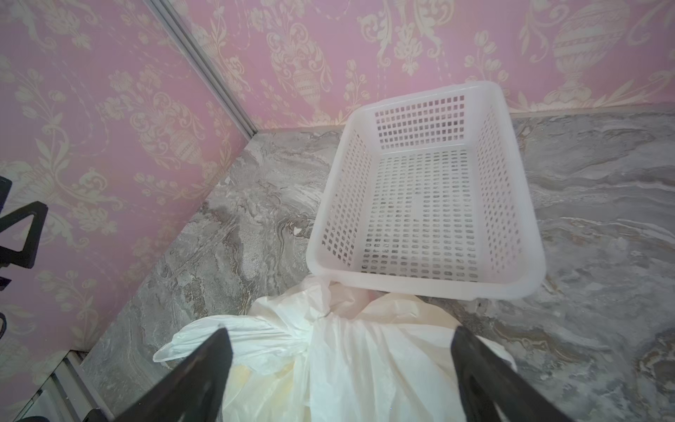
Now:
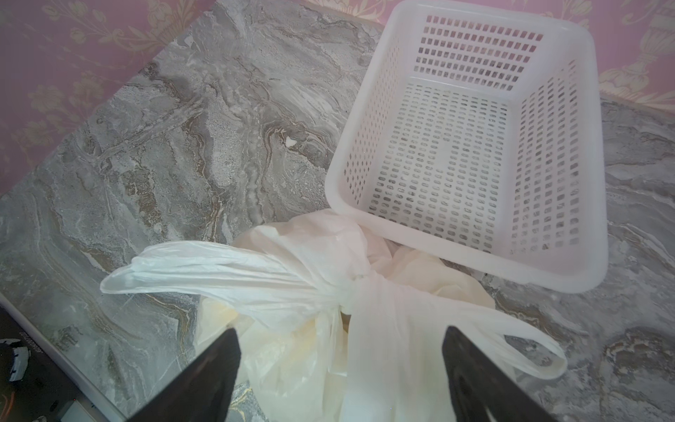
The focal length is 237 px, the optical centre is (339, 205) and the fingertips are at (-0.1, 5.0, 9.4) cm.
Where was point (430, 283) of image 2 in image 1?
[385, 314]
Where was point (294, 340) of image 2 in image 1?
[277, 381]
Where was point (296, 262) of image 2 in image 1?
[277, 318]
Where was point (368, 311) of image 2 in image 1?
[319, 344]
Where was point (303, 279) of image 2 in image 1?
[282, 330]
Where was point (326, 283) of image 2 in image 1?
[296, 329]
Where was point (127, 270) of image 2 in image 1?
[169, 345]
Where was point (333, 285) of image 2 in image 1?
[300, 329]
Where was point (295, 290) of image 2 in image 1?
[275, 339]
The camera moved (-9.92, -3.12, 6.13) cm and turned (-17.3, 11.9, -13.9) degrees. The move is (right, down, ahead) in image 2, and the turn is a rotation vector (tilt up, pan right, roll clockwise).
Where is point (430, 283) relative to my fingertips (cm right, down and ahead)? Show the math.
In image 1: (385, 314)
Lens distortion: small
Corrected for the turn = (385, 314) rotated by (17.3, -11.9, 13.9) degrees = (317, 237)
Disparity in x = 317 - 430 = -113 px
Pixels from centre = 317 - 339 = -22 px
Depth = (focal length * move right - pixels from centre * move ahead) / disparity = (237 * (-9.92) - (-22) * 6.13) / (-113) = (-2351.04 - (-134.86)) / (-113) = -2216.18 / (-113) = 19.6 cm
Right of the camera ~ 7.6 cm
Down from the camera ~ 6.1 cm
Offset = (right, down, depth) - fingertips = (7.6, 6.1, 19.6) - (-0.1, 5.0, 9.4) = (7.7, 1.1, 10.2) cm
Would the fingertips close on that exact spot? no
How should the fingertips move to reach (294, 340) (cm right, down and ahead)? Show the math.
In image 1: (277, 381)
Lens distortion: small
Corrected for the turn = (277, 381) rotated by (17.3, -11.9, 13.9) degrees = (204, 275)
Disparity in x = 204 - 294 = -90 px
Pixels from centre = 204 - 339 = -135 px
Depth = (focal length * move right - pixels from centre * move ahead) / disparity = (237 * (-9.92) - (-135) * 6.13) / (-90) = (-2351.04 - (-827.55)) / (-90) = -1523.49 / (-90) = 16.9 cm
Right of the camera ~ -3.2 cm
Down from the camera ~ 9.1 cm
Offset = (right, down, depth) - fingertips = (-3.2, 9.1, 16.9) - (-0.1, 5.0, 9.4) = (-3.1, 4.1, 7.5) cm
Would the fingertips close on that exact spot? no
